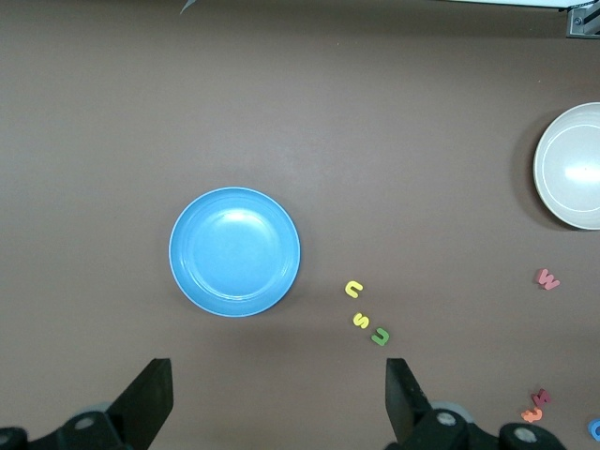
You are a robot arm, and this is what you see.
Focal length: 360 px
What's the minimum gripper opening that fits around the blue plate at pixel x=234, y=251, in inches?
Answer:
About 7.8 inches
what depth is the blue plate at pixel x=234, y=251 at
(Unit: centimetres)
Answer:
About 56.9 centimetres
